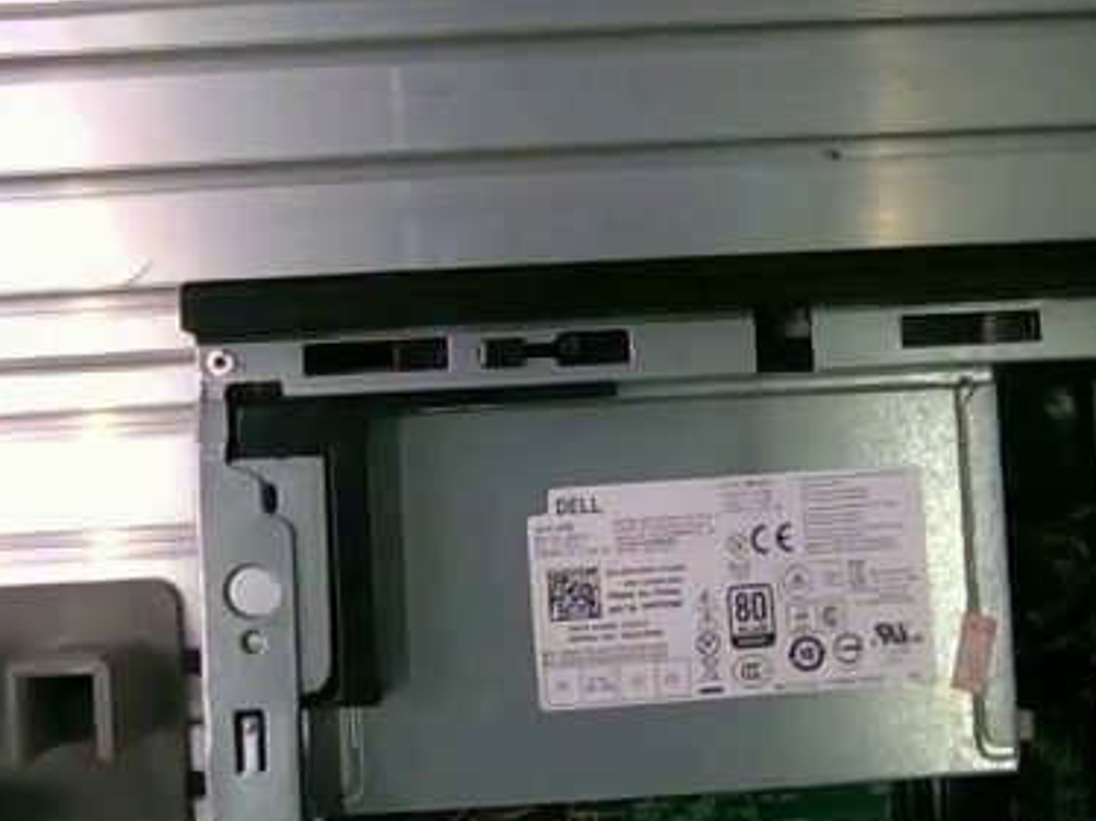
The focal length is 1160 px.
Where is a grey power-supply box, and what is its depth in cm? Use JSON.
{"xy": [678, 587], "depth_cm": 22.3}
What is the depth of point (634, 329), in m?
0.21
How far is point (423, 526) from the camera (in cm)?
22.2
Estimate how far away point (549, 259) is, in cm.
38.6
